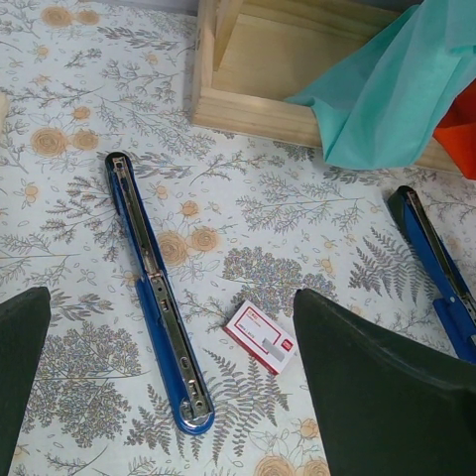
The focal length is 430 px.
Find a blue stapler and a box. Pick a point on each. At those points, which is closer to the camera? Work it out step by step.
Blue stapler: pixel (458, 309), depth ≈ 45.8 cm
Box: pixel (262, 337), depth ≈ 41.6 cm
Comparison: 41.6 < 45.8
Closer to the camera: box
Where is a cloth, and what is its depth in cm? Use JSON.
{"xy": [379, 99], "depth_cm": 44.8}
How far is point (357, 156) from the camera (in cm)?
47.4
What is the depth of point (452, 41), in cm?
28.0
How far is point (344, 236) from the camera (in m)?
0.50
